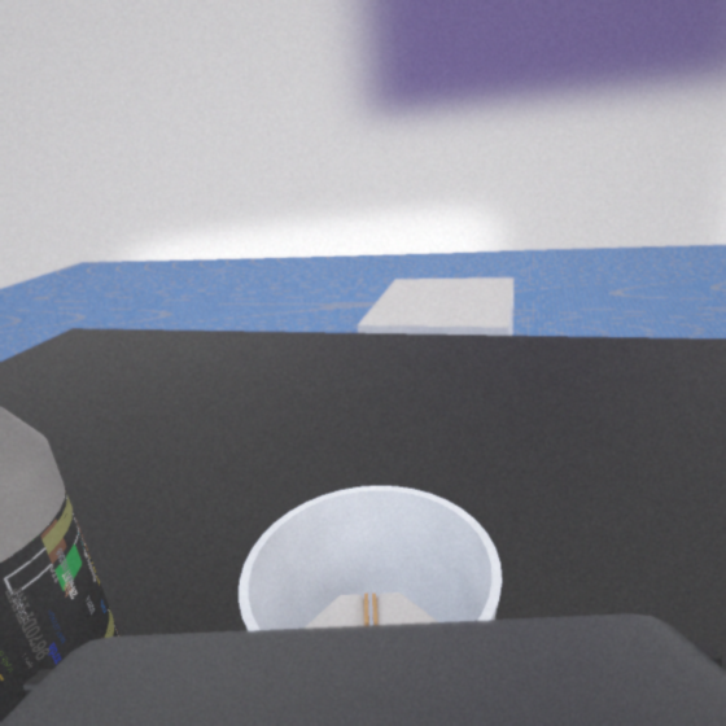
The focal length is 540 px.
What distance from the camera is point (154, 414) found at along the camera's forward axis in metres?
0.51

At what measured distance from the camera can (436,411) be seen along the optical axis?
1.524ft

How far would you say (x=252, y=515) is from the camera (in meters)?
0.36

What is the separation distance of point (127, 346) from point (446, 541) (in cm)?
59.1

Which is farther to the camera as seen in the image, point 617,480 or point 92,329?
point 92,329

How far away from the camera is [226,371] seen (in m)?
0.59

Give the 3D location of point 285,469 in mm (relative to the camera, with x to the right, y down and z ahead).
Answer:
(-58, 80, 403)

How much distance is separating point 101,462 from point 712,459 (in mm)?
457

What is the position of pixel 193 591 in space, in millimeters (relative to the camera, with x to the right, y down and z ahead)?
(-94, 128, 300)

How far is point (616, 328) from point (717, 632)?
2.70 m

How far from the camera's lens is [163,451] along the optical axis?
0.44m

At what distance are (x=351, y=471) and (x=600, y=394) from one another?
23.2 cm

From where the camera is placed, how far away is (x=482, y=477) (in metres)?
0.37

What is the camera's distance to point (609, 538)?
30.9 centimetres

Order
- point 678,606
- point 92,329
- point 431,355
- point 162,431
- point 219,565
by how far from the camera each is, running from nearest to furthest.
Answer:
1. point 678,606
2. point 219,565
3. point 162,431
4. point 431,355
5. point 92,329

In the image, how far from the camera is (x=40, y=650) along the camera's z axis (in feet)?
0.59

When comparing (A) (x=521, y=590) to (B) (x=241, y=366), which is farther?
(B) (x=241, y=366)
